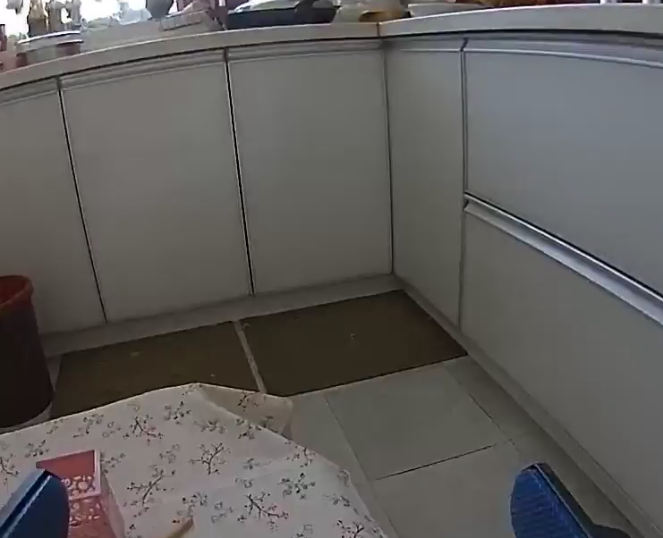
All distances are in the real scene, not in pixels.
The straight-line distance between the spot at pixel <186, 197> and the spot at pixel <301, 143> is 0.32 m.
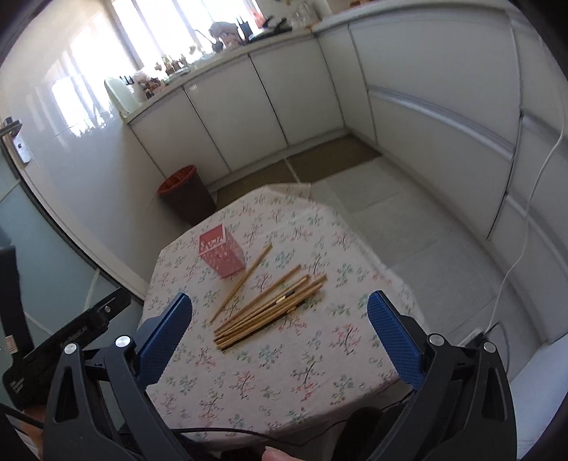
The straight-line distance between the spot at pixel <412, 326> and the spot at pixel <146, 285> is 0.78 m.
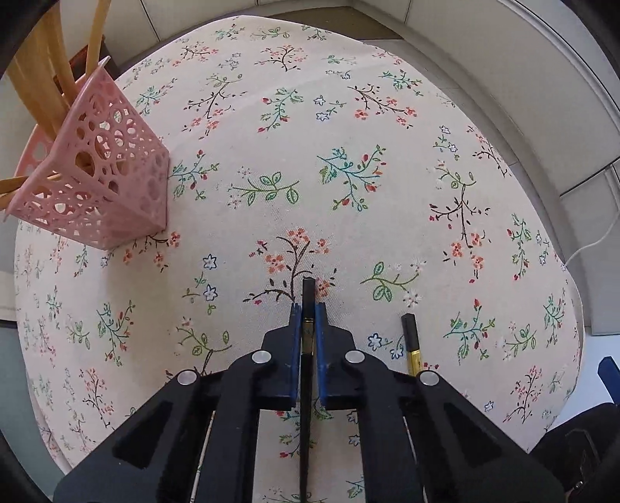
The straight-line distance between the spot at pixel <334, 440> and the spot at pixel <204, 252> is 0.14 m.
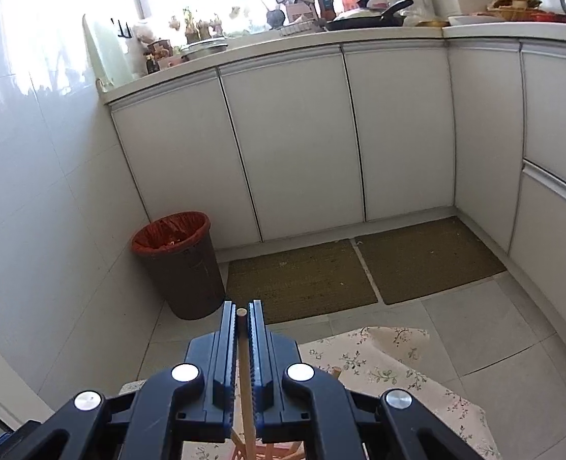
The straight-line distance between the spot at pixel <186, 52> and the spot at pixel <319, 252> is 1.07 m.
